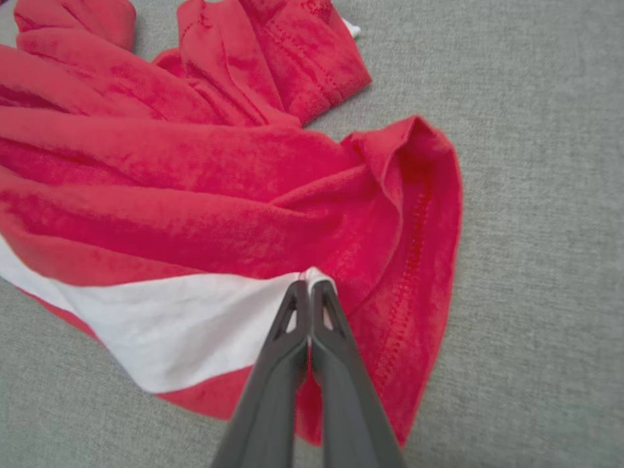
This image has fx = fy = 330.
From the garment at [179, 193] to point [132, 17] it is 16.6 cm.
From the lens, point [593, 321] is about 9.3 cm away.
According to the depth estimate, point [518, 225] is 10.6 cm from the camera.
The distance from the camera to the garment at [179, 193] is 10.6 cm.
